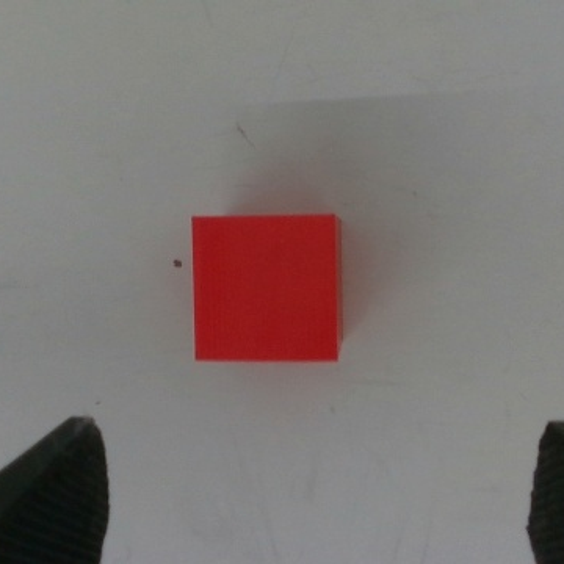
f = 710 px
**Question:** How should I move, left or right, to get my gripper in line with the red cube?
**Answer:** I'm going with left.

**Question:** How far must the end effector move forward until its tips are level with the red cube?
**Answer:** 127 mm or so.

